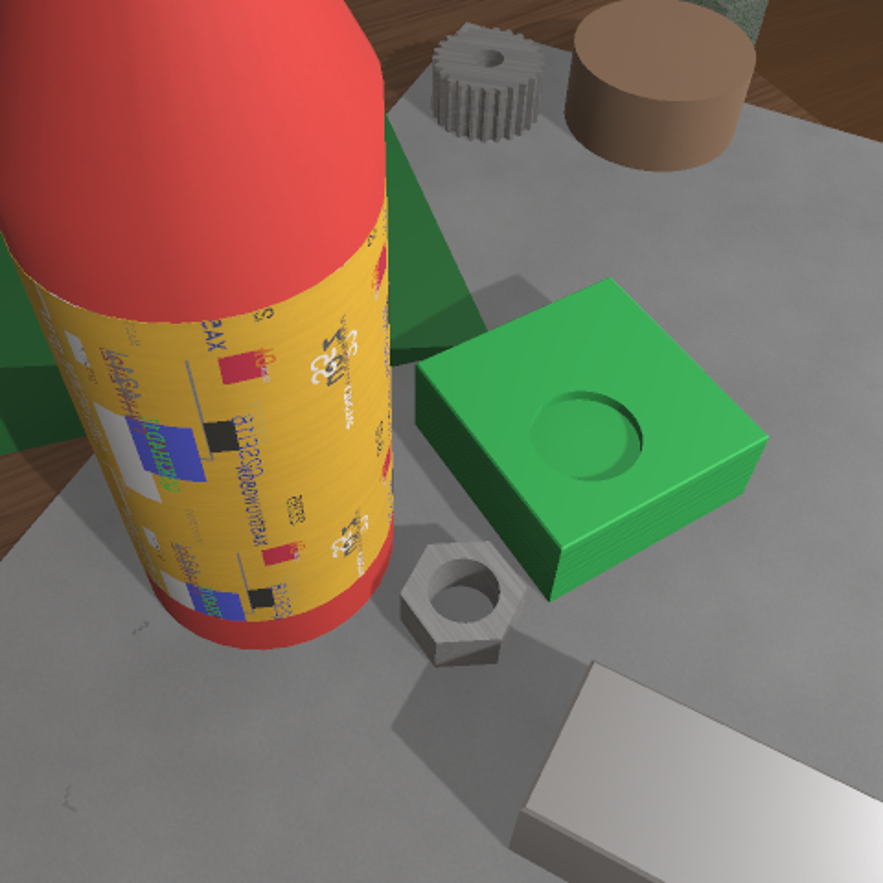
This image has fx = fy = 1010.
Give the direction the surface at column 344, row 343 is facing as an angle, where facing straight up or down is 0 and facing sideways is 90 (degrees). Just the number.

90

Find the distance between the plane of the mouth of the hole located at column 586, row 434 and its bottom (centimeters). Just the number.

0.3

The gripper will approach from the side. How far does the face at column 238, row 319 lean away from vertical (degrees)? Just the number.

2

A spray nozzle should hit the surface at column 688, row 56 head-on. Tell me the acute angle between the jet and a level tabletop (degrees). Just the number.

90

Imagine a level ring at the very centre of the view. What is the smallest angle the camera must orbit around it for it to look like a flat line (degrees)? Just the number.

53

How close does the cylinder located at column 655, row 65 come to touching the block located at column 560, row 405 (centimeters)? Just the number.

8.2

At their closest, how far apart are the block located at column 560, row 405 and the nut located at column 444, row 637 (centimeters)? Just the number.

0.7

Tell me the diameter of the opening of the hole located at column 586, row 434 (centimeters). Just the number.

2.8

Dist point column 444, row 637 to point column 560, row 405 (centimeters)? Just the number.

6.8

